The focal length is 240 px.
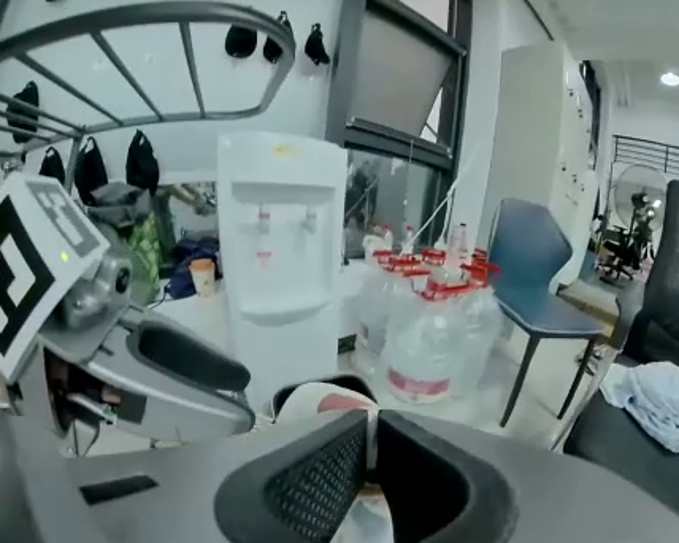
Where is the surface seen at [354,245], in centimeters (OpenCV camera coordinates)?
(9.3, -16.6, 151.4)

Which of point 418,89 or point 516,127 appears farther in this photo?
point 418,89

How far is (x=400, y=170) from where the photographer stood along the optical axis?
1542 millimetres

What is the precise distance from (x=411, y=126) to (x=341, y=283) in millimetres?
1106

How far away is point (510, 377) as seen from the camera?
916mm

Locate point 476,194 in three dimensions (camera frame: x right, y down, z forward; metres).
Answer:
(0.861, -0.510, 1.363)

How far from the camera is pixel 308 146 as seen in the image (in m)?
0.52

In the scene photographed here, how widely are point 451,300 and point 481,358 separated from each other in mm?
360

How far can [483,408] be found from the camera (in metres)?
0.75

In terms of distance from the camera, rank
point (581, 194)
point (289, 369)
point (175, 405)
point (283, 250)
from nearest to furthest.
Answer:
point (175, 405), point (283, 250), point (289, 369), point (581, 194)

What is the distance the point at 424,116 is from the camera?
4.548 feet

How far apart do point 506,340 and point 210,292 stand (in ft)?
5.10

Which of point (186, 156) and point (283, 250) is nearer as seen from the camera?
point (283, 250)

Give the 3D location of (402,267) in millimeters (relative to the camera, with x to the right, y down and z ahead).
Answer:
(228, -17, 859)

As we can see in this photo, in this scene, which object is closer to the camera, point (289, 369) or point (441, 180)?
point (289, 369)

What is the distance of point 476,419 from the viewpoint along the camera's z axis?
703 mm

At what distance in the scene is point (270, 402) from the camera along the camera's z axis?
65.9cm

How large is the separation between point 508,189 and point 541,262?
570 millimetres

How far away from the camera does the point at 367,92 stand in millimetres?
1167

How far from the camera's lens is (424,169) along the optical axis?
1.63 m

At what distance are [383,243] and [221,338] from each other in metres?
0.84

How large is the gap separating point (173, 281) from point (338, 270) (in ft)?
2.00

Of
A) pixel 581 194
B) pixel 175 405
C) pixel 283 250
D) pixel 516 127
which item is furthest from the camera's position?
pixel 581 194
